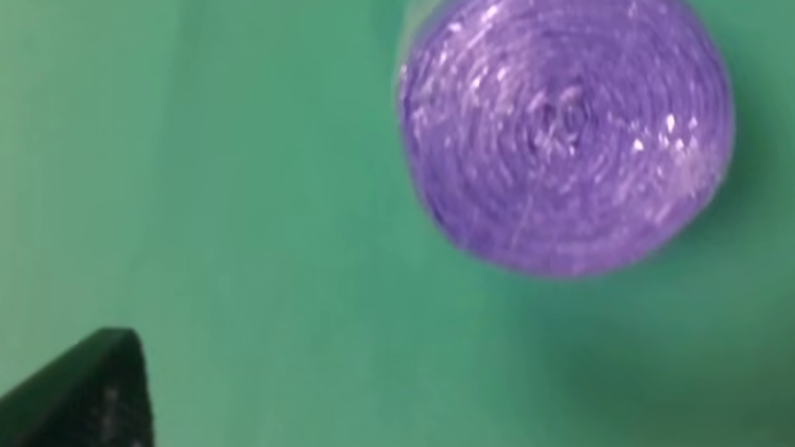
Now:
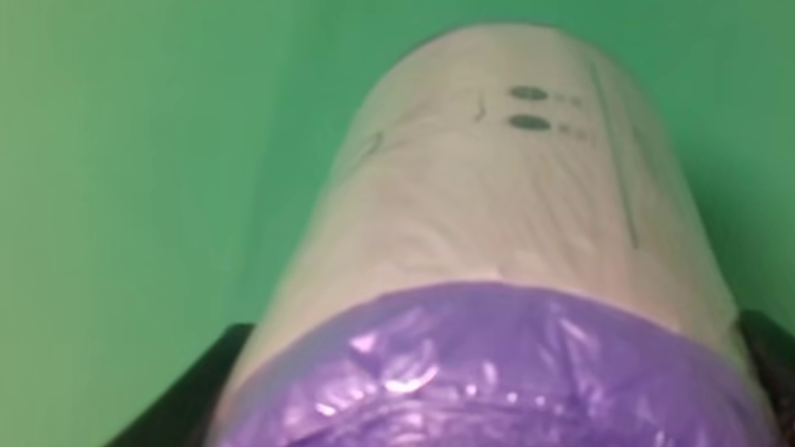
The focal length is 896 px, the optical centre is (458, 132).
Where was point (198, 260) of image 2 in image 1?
[137, 50]
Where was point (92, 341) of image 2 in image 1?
[20, 150]
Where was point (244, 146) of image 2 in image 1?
out of view
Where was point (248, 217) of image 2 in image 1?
out of view
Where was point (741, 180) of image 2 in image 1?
out of view
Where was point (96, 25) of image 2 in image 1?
out of view
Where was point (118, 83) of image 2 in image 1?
out of view
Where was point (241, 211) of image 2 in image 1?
out of view
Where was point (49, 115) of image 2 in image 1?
out of view
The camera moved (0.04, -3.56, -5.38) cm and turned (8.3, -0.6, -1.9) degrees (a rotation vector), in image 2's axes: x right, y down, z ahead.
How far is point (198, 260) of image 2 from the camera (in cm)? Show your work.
Match in image 1: (137, 50)
Lens distortion: small
Without the rotation = (137, 50) rotated by (-8.3, 0.6, 1.9) degrees = (149, 170)
Shift in y = 170 - 260 = -90 px
Pixels from centre = 170 - 132 = 38 px
Depth = (focal length · move down - pixels from centre · move ahead) / shift = (896 · (-3.56) - 38 · (-5.38)) / (-90) = (-3189.76 - (-204.44)) / (-90) = -2985.32 / (-90) = 33.2 cm
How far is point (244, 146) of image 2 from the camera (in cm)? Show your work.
Match in image 1: out of view, so can't triangulate
Depth ≈ 33.3 cm
